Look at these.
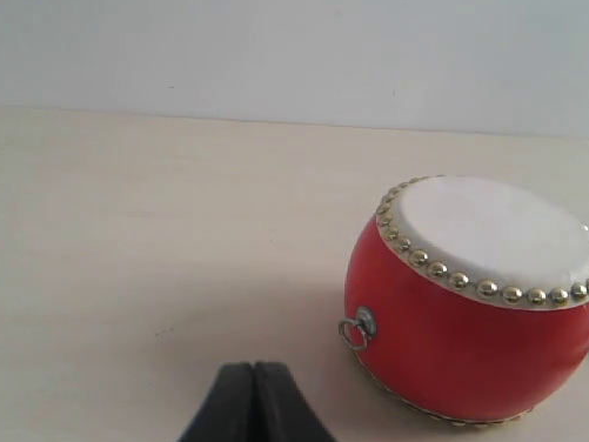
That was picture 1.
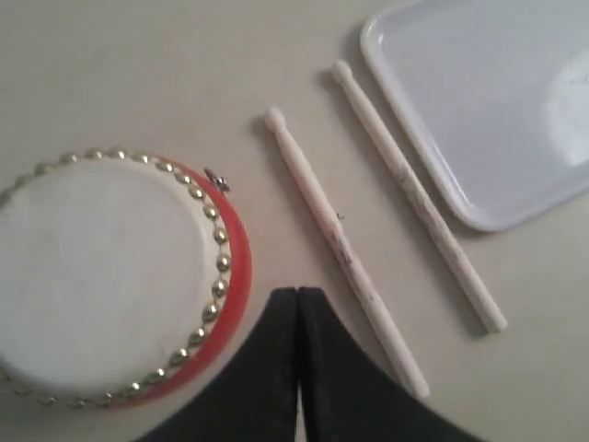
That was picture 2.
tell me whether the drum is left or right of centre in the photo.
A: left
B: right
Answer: A
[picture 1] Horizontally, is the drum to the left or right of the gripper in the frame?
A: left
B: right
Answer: B
